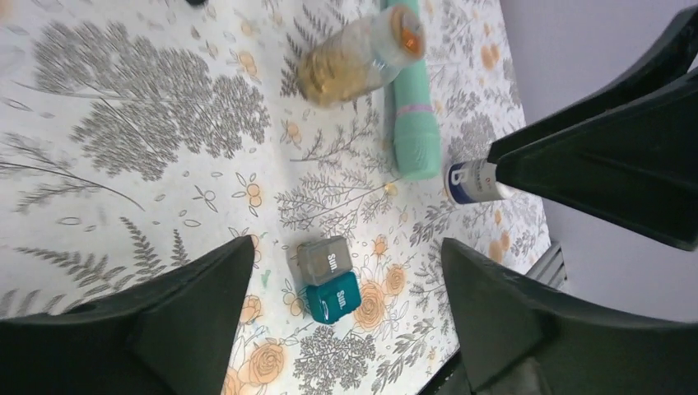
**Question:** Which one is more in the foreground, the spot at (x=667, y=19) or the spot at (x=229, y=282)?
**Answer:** the spot at (x=229, y=282)

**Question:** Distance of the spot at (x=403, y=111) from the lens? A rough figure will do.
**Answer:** 14 inches

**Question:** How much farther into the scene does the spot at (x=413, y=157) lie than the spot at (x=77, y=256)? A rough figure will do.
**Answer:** 6 inches

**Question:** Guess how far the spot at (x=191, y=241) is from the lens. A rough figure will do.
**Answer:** 8 inches

